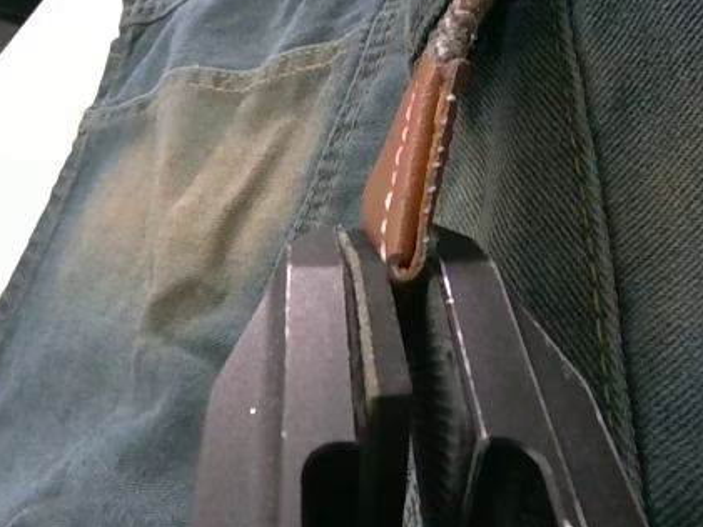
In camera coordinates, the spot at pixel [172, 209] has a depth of 23 centimeters.
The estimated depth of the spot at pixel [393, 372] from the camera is 6 centimeters.
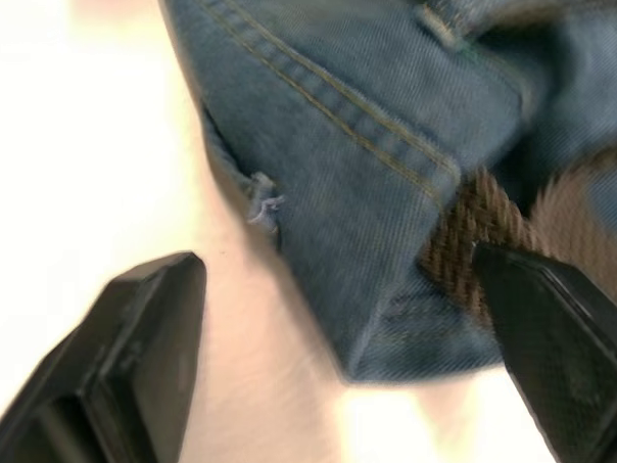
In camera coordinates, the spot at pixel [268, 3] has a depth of 13 centimeters.
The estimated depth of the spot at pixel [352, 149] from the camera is 9 centimeters.
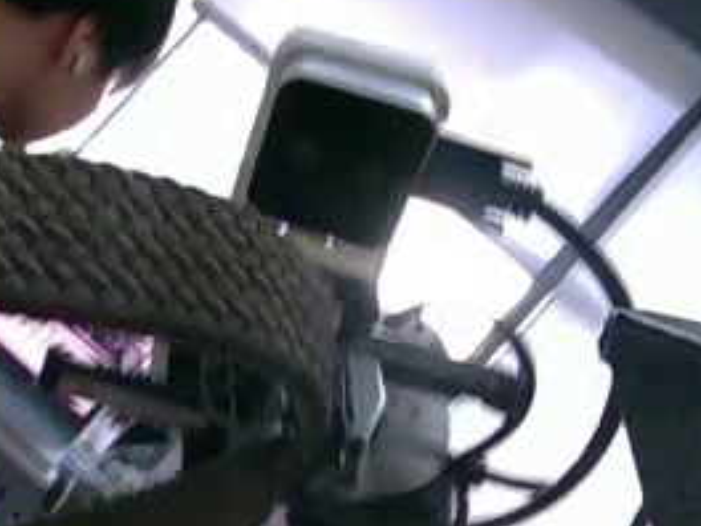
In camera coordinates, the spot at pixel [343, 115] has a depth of 27 centimeters.
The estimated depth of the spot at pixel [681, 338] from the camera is 10 centimeters.
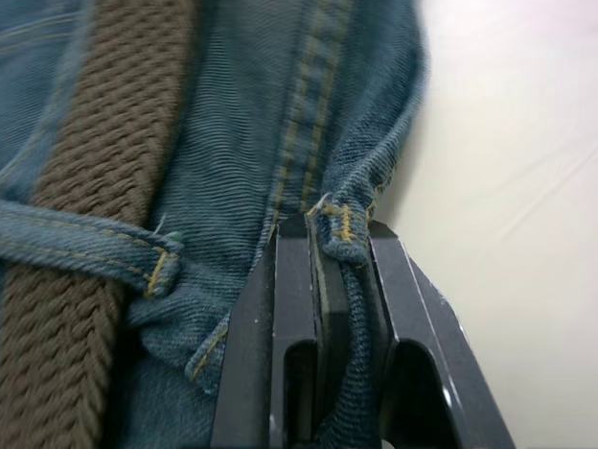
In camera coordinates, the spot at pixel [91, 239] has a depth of 9 centimeters.
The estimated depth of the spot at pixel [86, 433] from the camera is 7 centimeters.
